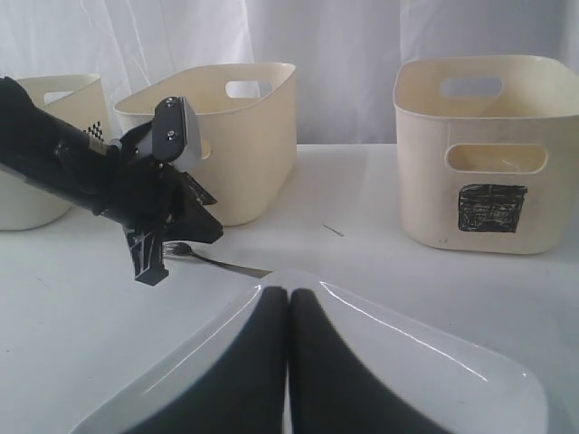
Guess how far the plate at column 425, row 362 is from the lens. Answer in inches.
Answer: Roughly 13.6 in from the viewpoint.
Guess how far the spot at column 365, row 134 is from the lens. Answer in inches.
Answer: Roughly 31.7 in from the viewpoint.
Guess how far the spot at column 358, row 377 is from the lens. Answer in inches.
Answer: Roughly 3.0 in from the viewpoint.
Guess how far the spot at column 401, row 297 is from the lens. Answer in inches.
Answer: Roughly 16.3 in from the viewpoint.
